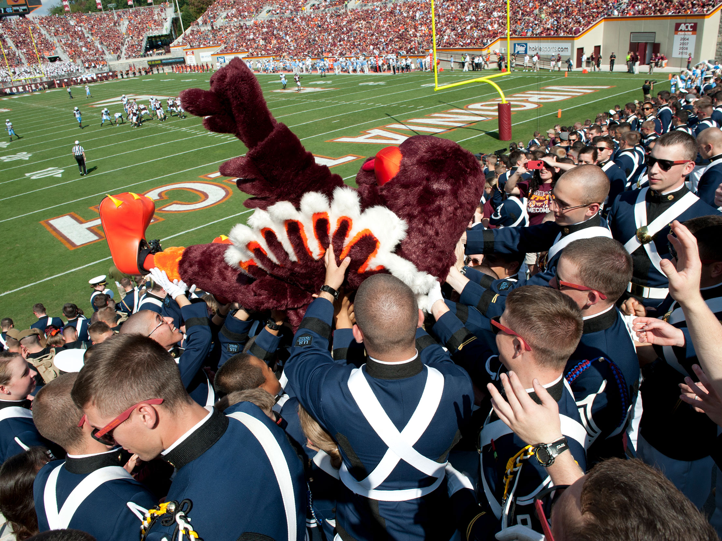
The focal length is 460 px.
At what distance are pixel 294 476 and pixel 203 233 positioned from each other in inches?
380

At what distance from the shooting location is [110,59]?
6217 centimetres

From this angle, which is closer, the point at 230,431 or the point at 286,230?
the point at 230,431

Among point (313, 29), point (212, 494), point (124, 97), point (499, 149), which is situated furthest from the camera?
point (313, 29)

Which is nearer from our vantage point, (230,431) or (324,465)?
(230,431)

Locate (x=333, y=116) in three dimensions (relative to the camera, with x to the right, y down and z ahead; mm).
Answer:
(-1250, -7047, 21042)

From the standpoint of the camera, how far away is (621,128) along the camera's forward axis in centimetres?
825

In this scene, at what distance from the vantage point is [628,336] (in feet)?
7.92

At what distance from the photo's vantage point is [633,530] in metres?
0.91

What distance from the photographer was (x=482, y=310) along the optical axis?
3.05 meters

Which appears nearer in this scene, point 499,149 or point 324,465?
point 324,465

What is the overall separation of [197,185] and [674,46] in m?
28.0

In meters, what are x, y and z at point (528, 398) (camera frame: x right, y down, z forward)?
(0.55, 0.42, 1.50)

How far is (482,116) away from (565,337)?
18.3m

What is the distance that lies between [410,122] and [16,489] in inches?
710

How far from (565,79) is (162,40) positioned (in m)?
61.2

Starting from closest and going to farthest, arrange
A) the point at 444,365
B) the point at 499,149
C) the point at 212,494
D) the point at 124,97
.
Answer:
1. the point at 212,494
2. the point at 444,365
3. the point at 499,149
4. the point at 124,97

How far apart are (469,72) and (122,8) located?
75.0 metres

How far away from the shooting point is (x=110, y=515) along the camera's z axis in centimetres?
198

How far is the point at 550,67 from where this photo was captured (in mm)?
30110

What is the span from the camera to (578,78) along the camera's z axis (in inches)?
996

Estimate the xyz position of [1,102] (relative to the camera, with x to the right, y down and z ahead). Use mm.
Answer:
(-29808, -13933, 39041)

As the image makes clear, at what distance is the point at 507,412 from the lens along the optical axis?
154 centimetres
